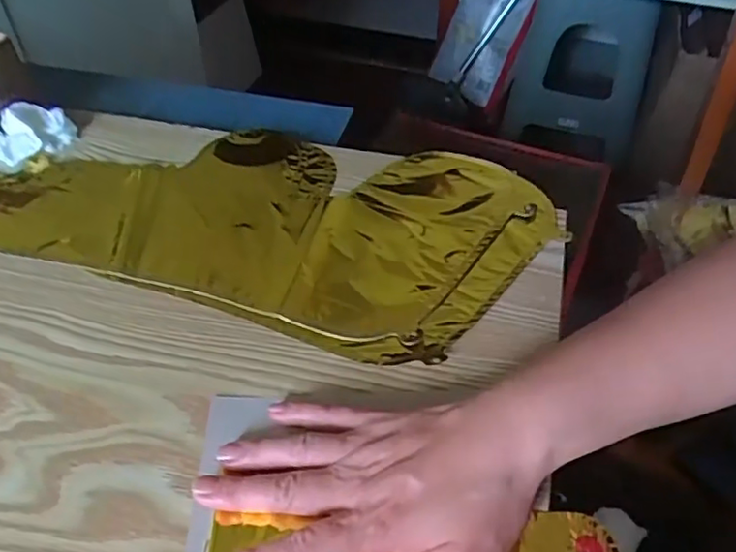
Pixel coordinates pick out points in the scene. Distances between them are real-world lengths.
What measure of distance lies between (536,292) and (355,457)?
0.594ft

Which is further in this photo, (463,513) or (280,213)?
(280,213)

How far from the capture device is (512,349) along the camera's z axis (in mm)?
382

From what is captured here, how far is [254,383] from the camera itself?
1.219 feet

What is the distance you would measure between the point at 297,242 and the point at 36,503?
23.0 centimetres

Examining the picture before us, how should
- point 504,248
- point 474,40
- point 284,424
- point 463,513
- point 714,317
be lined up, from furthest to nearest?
1. point 474,40
2. point 504,248
3. point 284,424
4. point 714,317
5. point 463,513

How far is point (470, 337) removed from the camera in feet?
1.277

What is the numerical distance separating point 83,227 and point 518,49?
6.040ft

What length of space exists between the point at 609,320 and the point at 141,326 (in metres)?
0.288

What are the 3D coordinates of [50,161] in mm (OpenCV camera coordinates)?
(-270, -98, 532)

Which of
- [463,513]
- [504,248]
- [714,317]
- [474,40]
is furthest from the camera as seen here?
[474,40]

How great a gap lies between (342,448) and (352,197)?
0.756 ft

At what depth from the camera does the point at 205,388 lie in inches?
14.54

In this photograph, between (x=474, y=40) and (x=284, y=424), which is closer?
(x=284, y=424)

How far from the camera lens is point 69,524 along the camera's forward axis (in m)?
0.315

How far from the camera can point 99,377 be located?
378 mm

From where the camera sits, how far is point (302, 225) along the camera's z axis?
0.471 meters

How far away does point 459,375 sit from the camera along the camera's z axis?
372mm

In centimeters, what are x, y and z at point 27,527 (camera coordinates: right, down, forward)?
(-17.2, 12.7, 31.5)

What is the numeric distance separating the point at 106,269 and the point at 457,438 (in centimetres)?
28.3

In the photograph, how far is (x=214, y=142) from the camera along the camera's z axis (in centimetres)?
53.9

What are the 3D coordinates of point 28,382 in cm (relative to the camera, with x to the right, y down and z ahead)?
(-20.5, 6.4, 37.7)

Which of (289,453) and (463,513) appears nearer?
(463,513)
